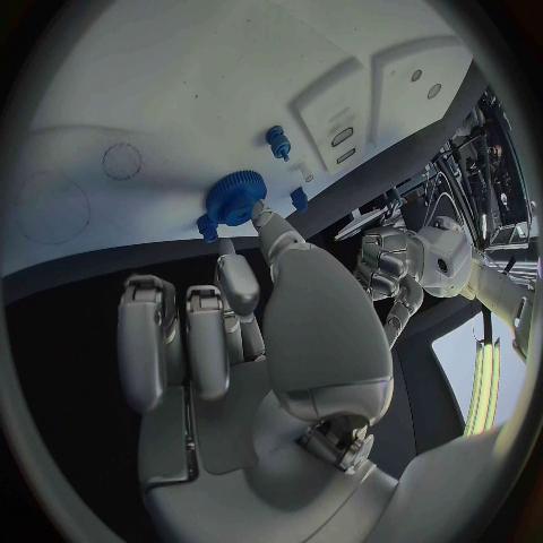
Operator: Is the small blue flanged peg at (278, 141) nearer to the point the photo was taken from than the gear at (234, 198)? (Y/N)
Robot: Y.
